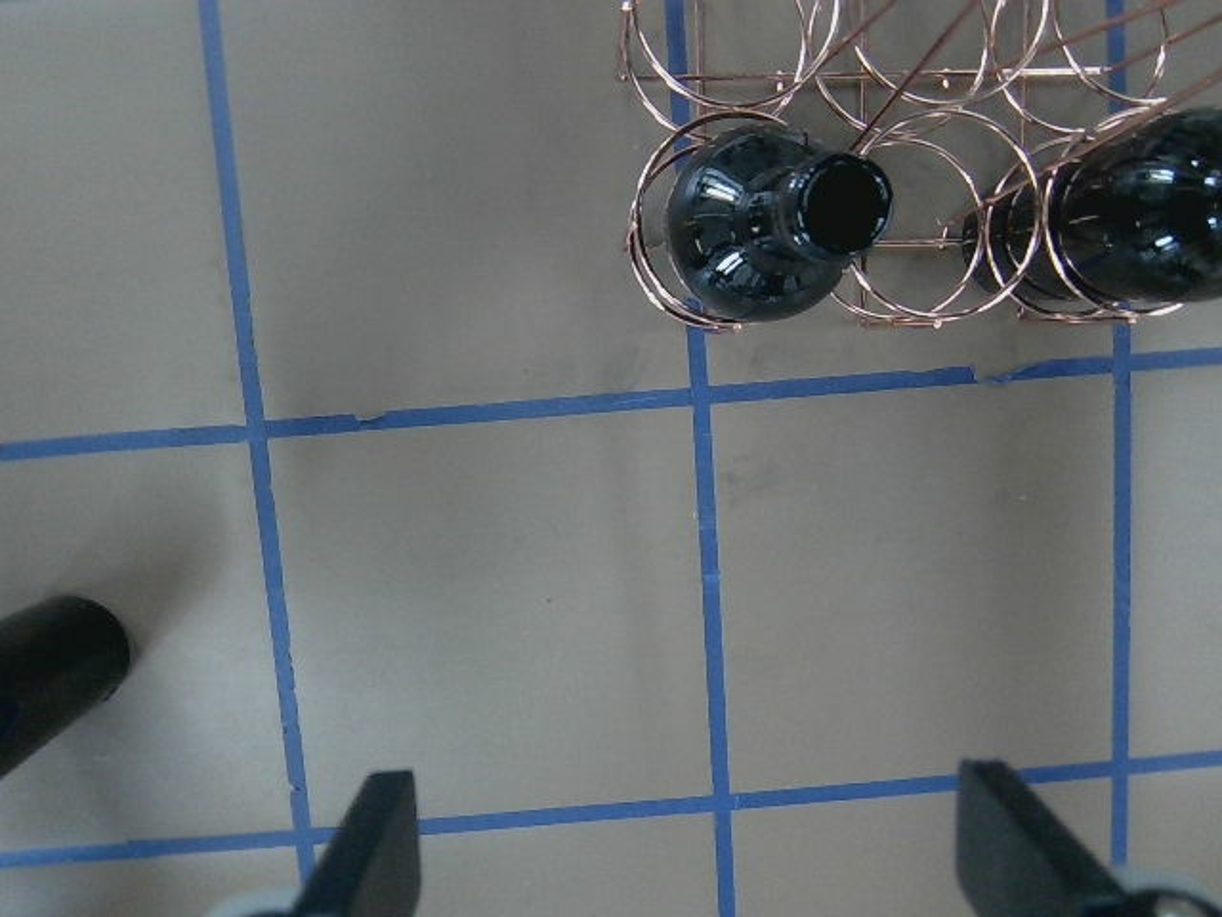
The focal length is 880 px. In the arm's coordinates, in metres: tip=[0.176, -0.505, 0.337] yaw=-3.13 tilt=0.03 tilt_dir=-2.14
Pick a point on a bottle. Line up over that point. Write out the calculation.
Bottle: at (739, 211)
Spot straight below the gripper: (628, 523)
Error right in the picture ≈ 0.037 m
Error up in the picture ≈ 0.135 m
Picture right, in the arm's axes = (cos(yaw), sin(yaw)) = (cos(-3.13), sin(-3.13)) = (-1.000, -0.012)
Picture up, in the arm's axes = (-sin(yaw), cos(yaw)) = (0.012, -1.000)
Move = error right × picture right + error up × picture up = 0.037 × (-1.000, -0.012) + 0.135 × (0.012, -1.000) = (-0.035, -0.135) m
New position = tip + move = (0.176, -0.505) + (-0.035, -0.135) = (0.141, -0.640) m
Length of the move = √((-0.035)² + (-0.135)²) = 0.139 m
Lined up to begin with (within 0.02 m)? 0.139 ≥ 0.02, so no
